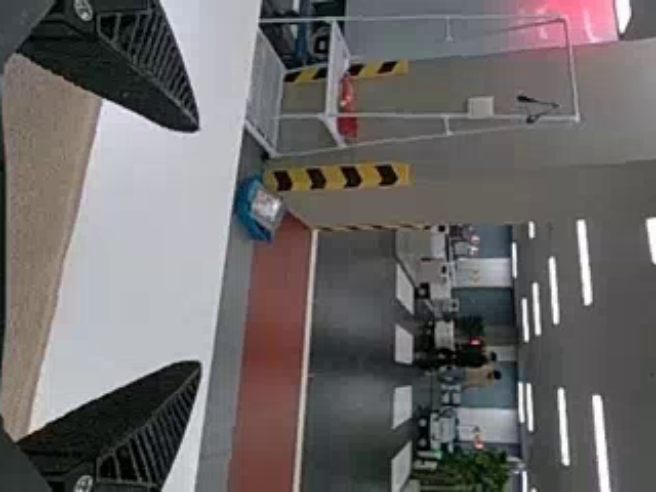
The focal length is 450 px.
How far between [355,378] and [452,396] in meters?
8.316

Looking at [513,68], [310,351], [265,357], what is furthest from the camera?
[310,351]

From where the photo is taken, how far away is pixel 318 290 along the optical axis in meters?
3.415

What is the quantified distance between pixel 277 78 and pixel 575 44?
5.206ft

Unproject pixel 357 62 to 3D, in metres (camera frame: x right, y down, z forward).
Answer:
(0.173, -1.040, 2.509)

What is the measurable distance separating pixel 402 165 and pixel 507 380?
12211 millimetres

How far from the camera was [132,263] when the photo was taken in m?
0.405

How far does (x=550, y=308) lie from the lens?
8415 mm

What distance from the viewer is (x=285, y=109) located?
2.519m

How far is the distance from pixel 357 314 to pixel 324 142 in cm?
248.5

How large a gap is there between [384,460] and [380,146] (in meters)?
4.632

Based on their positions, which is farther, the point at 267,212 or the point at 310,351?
the point at 310,351

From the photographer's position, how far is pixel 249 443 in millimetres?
2350

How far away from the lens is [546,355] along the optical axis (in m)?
8.823

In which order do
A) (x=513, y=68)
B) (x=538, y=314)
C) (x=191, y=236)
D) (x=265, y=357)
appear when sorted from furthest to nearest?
1. (x=538, y=314)
2. (x=265, y=357)
3. (x=513, y=68)
4. (x=191, y=236)

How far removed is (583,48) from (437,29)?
2.527 ft

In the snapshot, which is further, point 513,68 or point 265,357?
point 265,357

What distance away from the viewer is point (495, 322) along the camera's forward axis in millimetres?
12550

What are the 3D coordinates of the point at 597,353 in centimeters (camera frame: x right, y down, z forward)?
(348.7, 140.0, 539.2)

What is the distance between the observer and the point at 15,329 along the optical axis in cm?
30.5

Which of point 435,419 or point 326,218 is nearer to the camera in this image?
point 326,218

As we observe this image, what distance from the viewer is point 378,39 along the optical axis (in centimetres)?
251.2

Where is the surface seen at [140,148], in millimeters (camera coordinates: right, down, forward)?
(-166, -87, 418)
